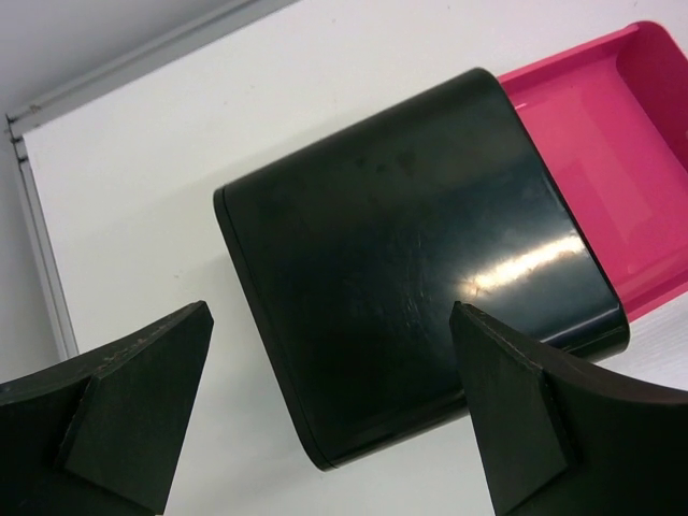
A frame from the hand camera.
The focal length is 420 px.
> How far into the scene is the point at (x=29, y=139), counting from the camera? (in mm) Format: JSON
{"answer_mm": 518}
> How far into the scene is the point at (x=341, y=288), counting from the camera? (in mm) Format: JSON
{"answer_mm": 242}
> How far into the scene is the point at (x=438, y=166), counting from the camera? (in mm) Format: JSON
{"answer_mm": 244}
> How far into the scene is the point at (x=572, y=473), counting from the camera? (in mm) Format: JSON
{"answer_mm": 72}
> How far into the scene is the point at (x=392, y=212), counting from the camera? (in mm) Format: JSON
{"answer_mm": 244}
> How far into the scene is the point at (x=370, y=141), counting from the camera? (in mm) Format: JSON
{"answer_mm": 254}
